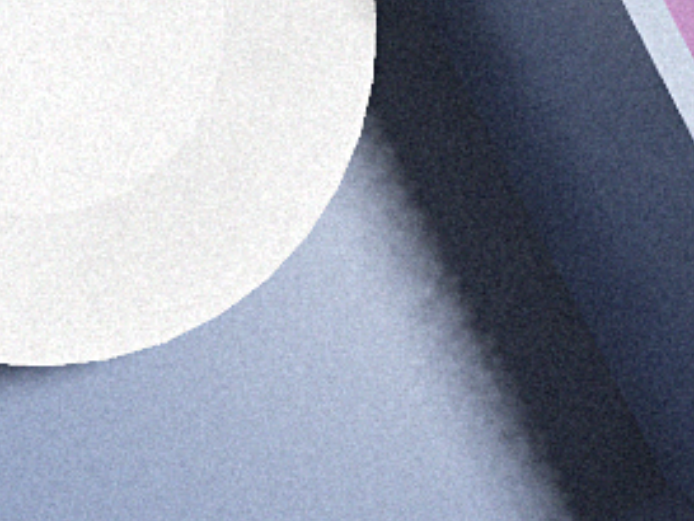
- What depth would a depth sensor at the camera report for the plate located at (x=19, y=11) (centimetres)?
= 48.6
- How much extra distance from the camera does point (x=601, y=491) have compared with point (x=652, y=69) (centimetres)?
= 16.7
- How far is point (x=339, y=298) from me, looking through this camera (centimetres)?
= 57.0
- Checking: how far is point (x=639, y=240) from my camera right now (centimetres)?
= 49.3
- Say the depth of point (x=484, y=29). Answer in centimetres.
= 52.8
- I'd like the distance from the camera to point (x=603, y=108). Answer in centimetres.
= 46.5
